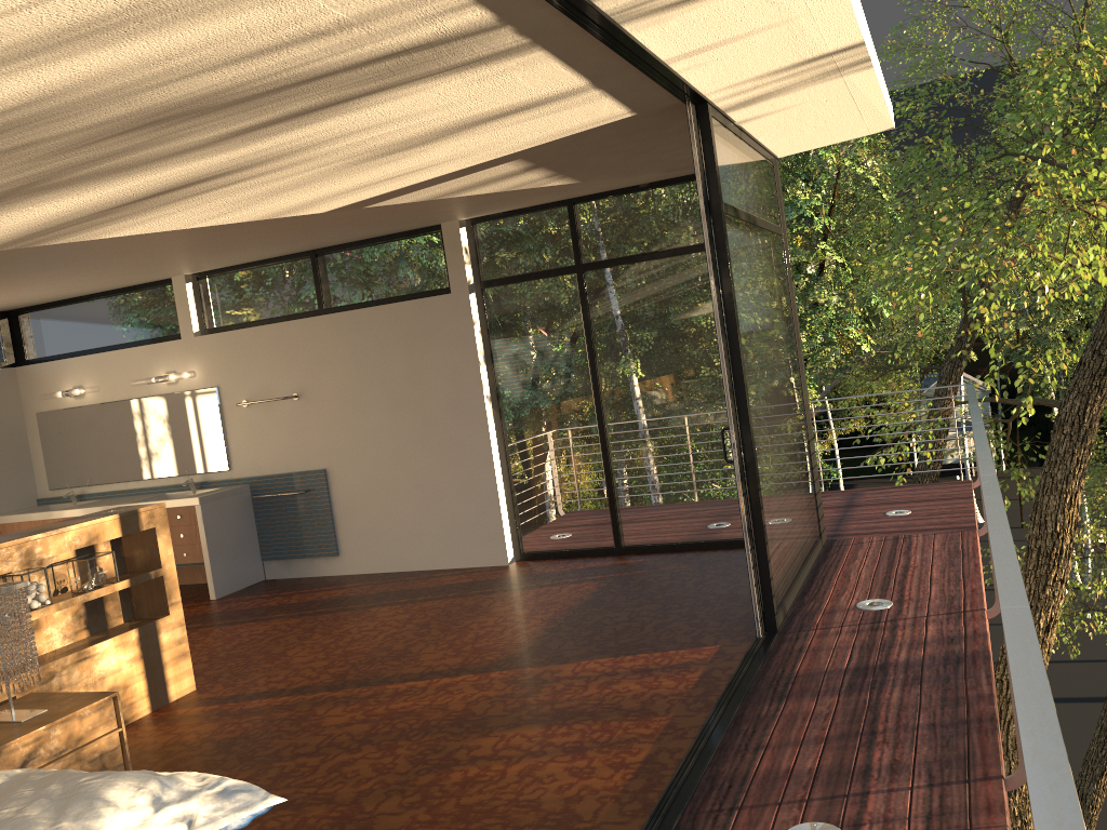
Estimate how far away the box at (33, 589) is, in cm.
419.1
